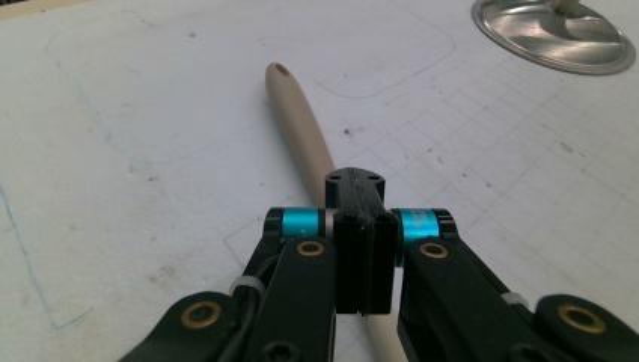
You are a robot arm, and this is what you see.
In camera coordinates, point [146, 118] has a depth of 199 mm.
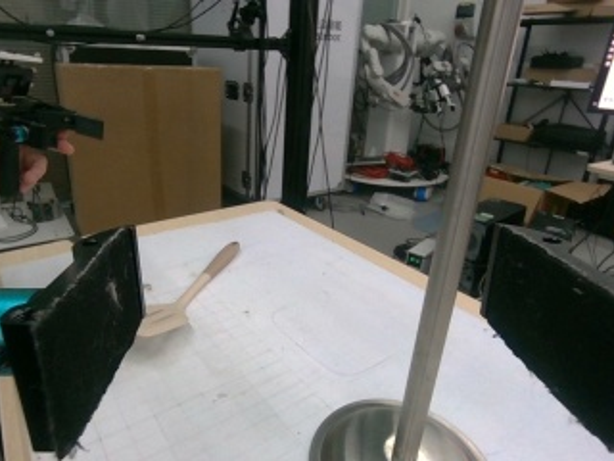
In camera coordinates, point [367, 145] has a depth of 3951 mm.
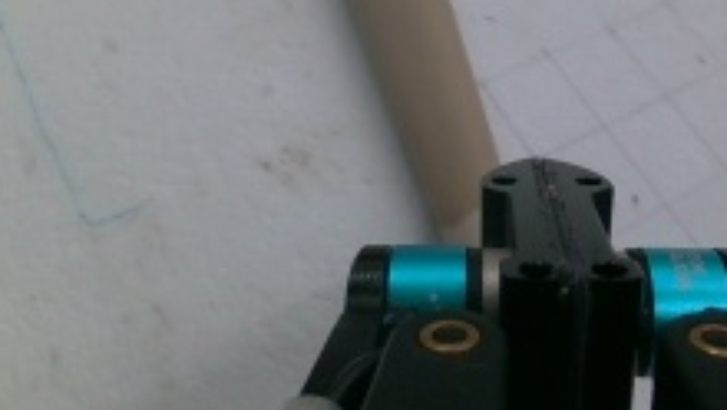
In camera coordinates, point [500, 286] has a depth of 73 mm.
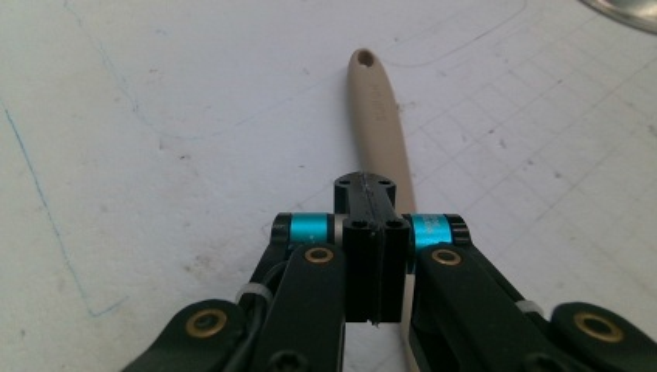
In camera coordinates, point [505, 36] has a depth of 224 mm.
